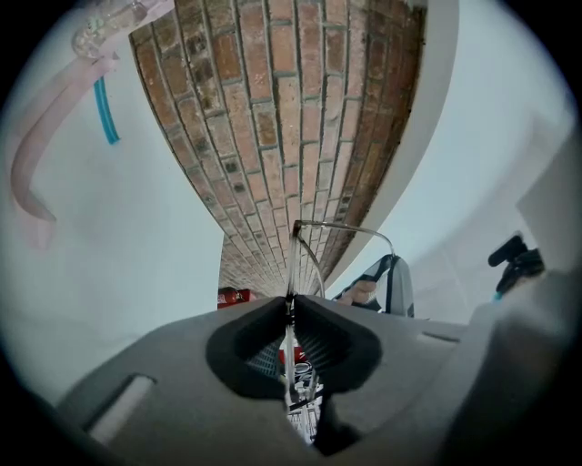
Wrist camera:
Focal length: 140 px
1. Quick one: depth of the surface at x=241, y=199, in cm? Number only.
47.0
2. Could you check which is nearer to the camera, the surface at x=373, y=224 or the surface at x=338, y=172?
surface at x=338, y=172
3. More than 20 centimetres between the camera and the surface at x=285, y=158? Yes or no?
Yes.
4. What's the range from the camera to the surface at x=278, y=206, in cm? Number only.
53.3
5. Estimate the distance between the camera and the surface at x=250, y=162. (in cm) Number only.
36.7
